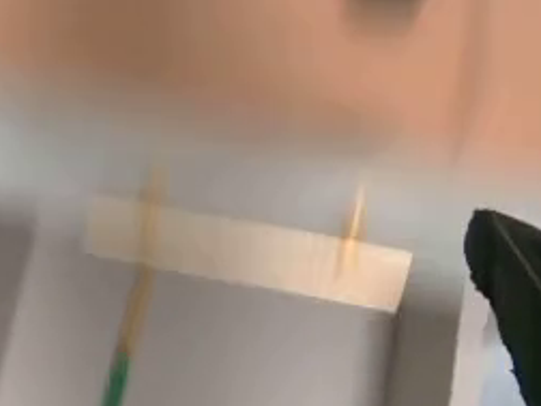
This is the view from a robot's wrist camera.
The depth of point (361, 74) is 8 inches.
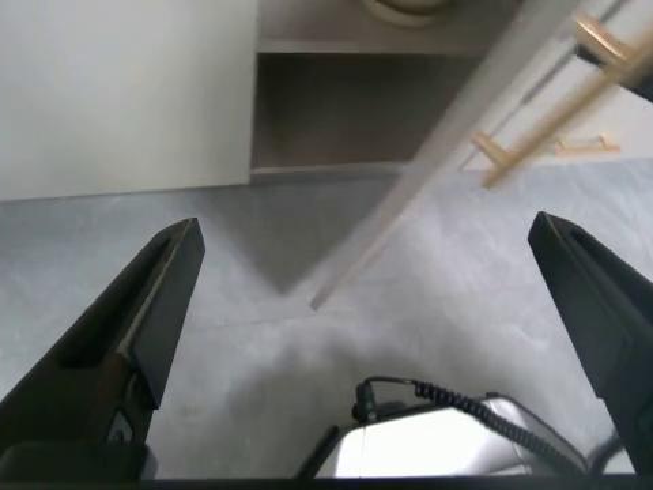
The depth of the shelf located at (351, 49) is 20 inches.
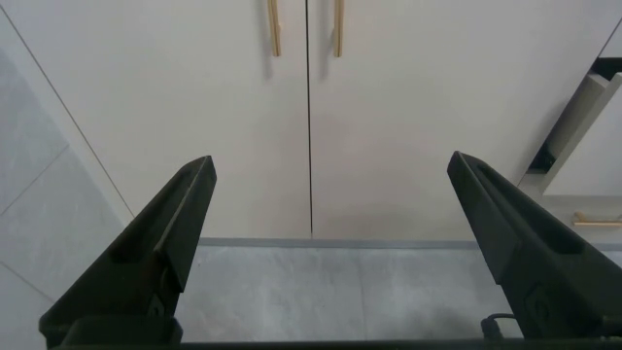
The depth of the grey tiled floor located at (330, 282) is 30 inches.
